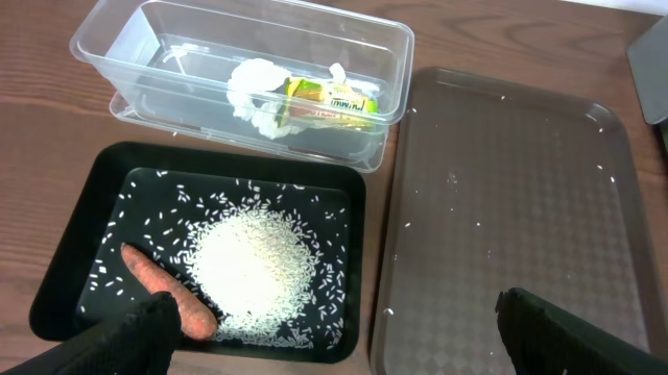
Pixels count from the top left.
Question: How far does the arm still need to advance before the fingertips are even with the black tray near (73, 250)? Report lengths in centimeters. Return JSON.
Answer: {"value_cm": 18.4}

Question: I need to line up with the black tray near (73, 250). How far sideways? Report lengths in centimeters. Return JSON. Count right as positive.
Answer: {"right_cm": -24.5}

